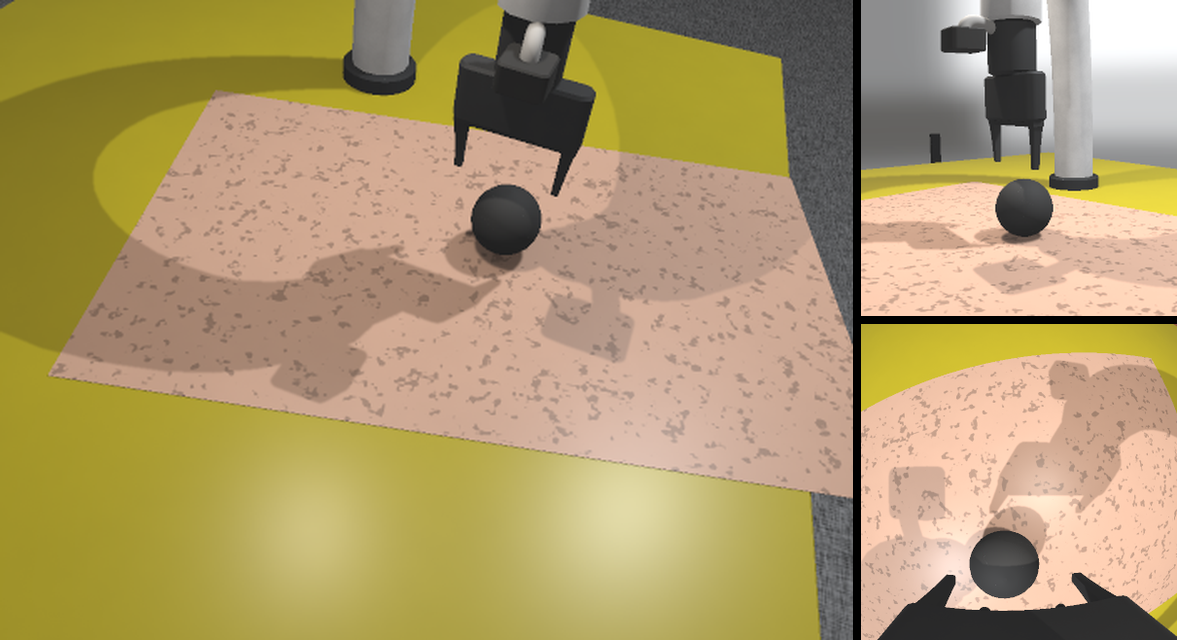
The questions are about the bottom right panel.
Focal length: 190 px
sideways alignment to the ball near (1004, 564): left 7 millimetres
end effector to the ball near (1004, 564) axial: 18 millimetres
